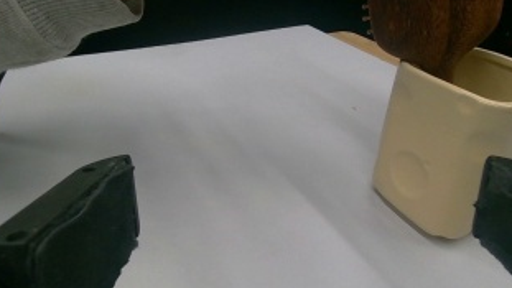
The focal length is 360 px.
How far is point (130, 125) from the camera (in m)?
0.364
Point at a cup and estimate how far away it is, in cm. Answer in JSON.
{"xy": [461, 145], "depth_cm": 20.3}
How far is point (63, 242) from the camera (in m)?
0.062
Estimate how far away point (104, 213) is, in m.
0.075
